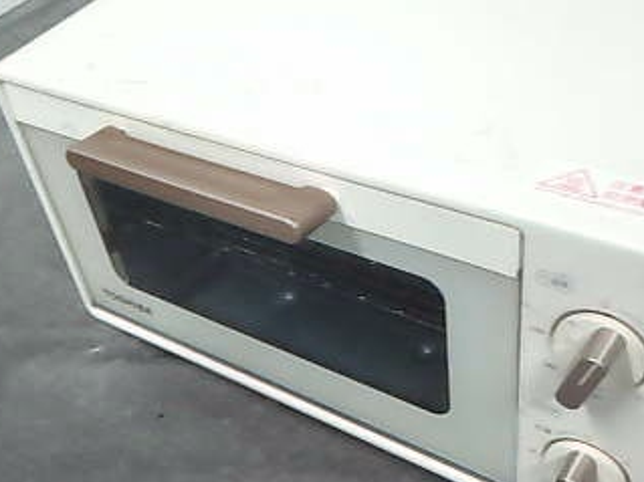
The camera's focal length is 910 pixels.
nearer item, the spot at column 132, row 305 vs the oven at column 463, row 61 = oven at column 463, row 61
the spot at column 200, row 253 vs the spot at column 485, row 283 nearer camera = spot at column 485, row 283
direct distance the oven at column 463, row 61–the spot at column 99, row 355 (m) = 0.31
the spot at column 485, row 283 to the spot at column 382, row 124 dist (m) = 0.08
measured depth of the spot at column 99, row 355 (m) = 0.58
